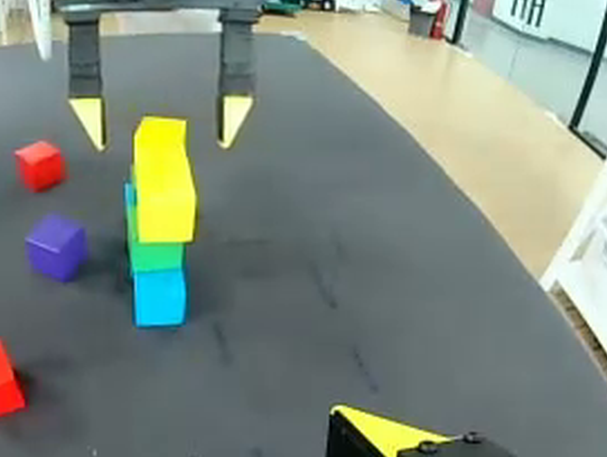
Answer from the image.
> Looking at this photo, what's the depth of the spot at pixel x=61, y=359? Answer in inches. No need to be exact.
around 10 inches
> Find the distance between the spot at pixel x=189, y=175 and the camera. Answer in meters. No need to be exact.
around 0.26 meters
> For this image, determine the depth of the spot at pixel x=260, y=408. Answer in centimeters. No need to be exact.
around 25 centimeters
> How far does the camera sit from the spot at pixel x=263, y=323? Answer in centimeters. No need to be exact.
around 30 centimeters
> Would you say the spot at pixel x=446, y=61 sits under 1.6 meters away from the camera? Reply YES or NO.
NO
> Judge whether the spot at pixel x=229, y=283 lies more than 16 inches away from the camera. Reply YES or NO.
NO
